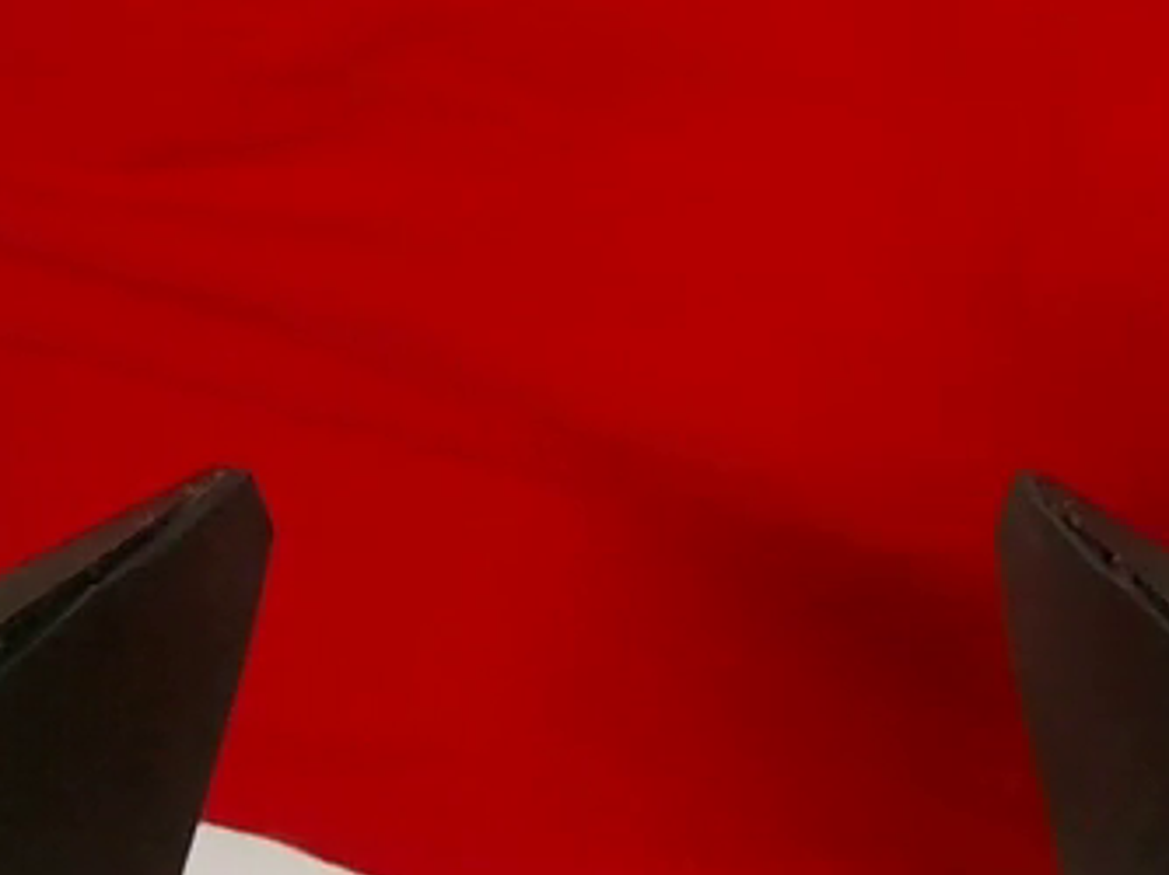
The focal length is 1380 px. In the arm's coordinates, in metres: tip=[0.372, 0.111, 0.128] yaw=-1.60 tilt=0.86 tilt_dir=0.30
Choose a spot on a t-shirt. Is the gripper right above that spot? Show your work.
T-shirt: at (617, 365)
Where the gripper would land: (866, 392)
Error right in the picture ≈ -0.049 m
Error up in the picture ≈ 0.004 m
Picture right, in the arm's axes = (cos(yaw), sin(yaw)) = (cos(-1.60), sin(-1.60)) = (-0.029, -1.000)
Picture up, in the arm's axes = (-sin(yaw), cos(yaw)) = (1.000, -0.029)
Move = error right × picture right + error up × picture up = -0.049 × (-0.029, -1.000) + 0.004 × (1.000, -0.029) = (0.005, 0.049) m
Target = tip + move = (0.372, 0.111) + (0.005, 0.049) = (0.377, 0.160) m
Length of the move = √(0.005² + 0.049²) = 0.049 m
Lined up (within 0.02 m)? 0.049 ≥ 0.02, so no
